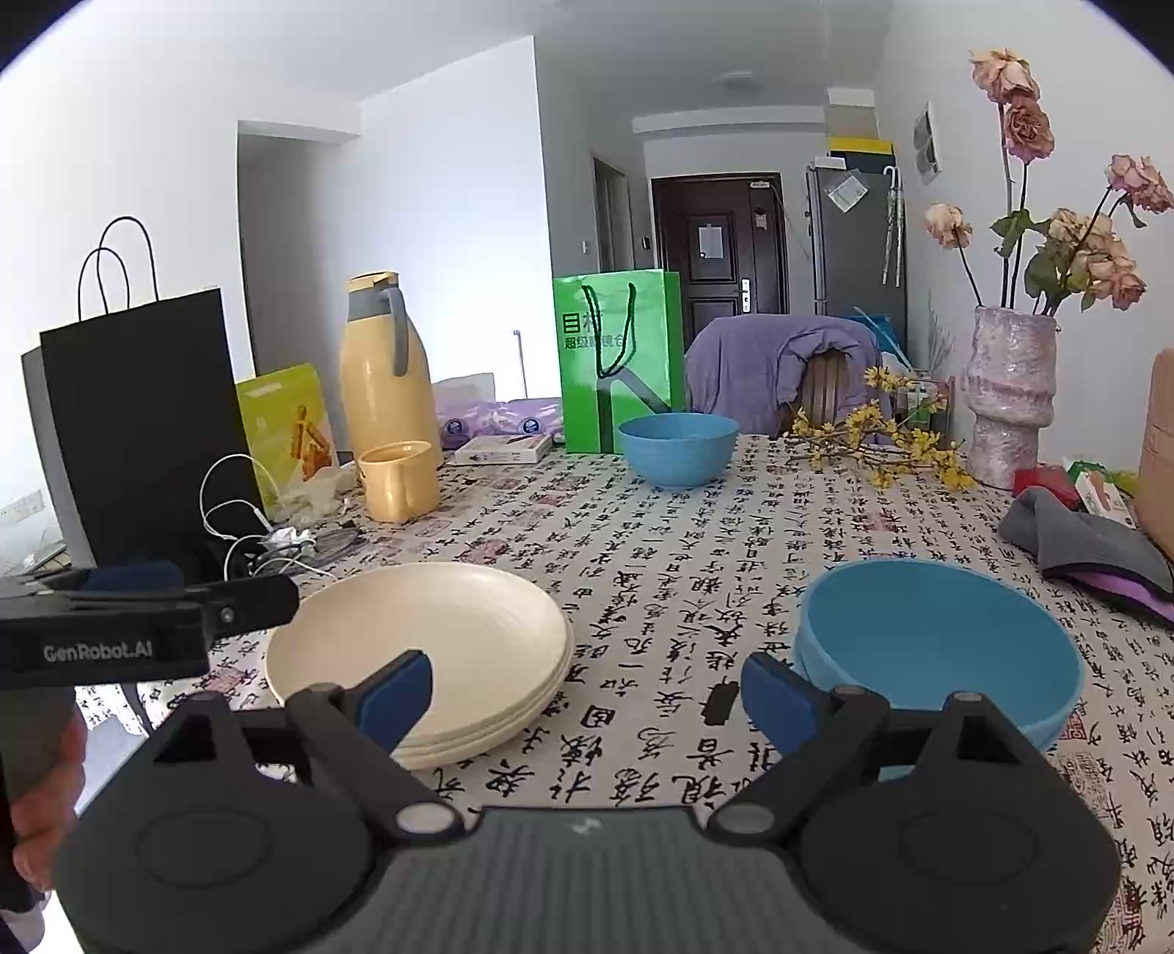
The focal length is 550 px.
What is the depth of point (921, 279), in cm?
219.4
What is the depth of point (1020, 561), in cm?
41.6
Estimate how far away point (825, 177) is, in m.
2.47
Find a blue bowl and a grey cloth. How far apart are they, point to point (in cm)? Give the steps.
Blue bowl: at (679, 452), depth ≈ 60.5 cm
Grey cloth: at (743, 365), depth ≈ 132.8 cm
Gap in the image plane ≈ 45.0 cm
Depth gap = 132.8 - 60.5 = 72.3 cm
Total distance = sqrt(gap in the image plane^2 + depth gap^2) = sqrt(45.0^2 + 72.3^2) = 85.2 cm
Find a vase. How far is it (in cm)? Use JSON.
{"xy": [1012, 362], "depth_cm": 51.6}
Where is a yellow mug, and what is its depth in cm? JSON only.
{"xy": [401, 485], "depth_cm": 60.6}
